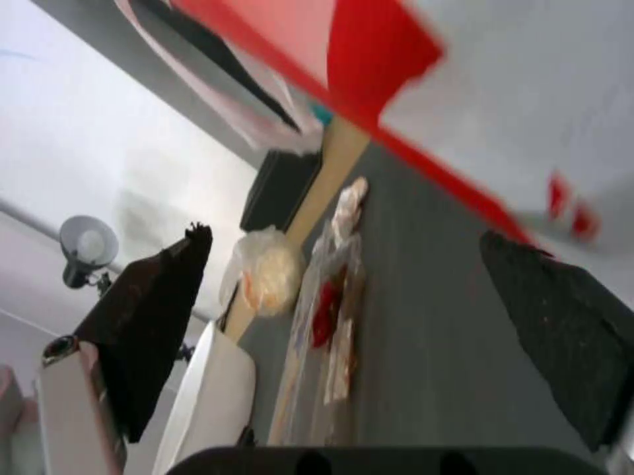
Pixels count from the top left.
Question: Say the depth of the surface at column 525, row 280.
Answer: The surface at column 525, row 280 sits about 9.9 centimeters away.

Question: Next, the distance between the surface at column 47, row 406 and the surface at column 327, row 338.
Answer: ~30.5 centimeters

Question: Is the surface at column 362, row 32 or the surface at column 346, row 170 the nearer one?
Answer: The surface at column 362, row 32, it seems.

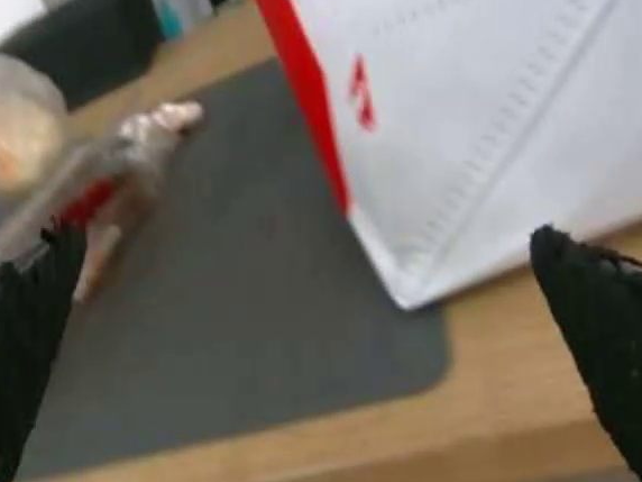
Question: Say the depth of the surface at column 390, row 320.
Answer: The surface at column 390, row 320 sits about 26.9 centimeters away.

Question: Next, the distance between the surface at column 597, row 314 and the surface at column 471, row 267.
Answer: ~13.5 centimeters

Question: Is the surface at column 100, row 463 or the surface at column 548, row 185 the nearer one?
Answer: The surface at column 548, row 185, it seems.

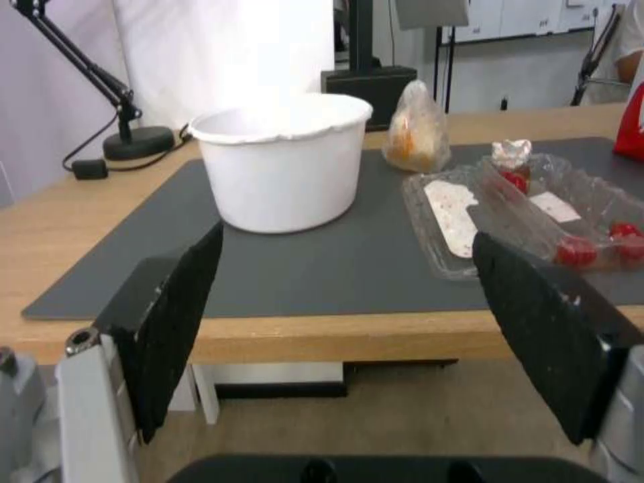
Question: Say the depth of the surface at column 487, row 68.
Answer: The surface at column 487, row 68 sits about 283.4 centimeters away.

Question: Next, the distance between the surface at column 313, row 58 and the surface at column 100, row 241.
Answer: ~60.2 centimeters

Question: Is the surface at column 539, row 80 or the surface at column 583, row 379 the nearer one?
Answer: The surface at column 583, row 379, it seems.

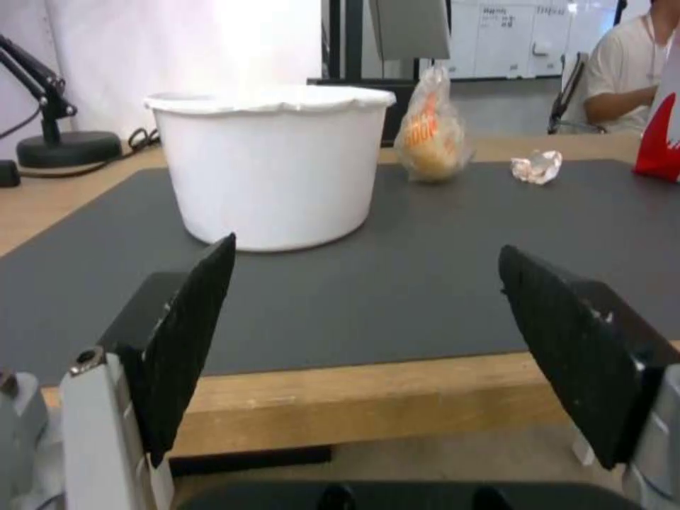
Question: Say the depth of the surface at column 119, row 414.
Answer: The surface at column 119, row 414 sits about 6.6 centimeters away.

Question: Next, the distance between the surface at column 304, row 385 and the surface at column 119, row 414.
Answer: ~11.7 centimeters

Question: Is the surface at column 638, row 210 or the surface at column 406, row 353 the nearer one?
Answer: The surface at column 406, row 353, it seems.

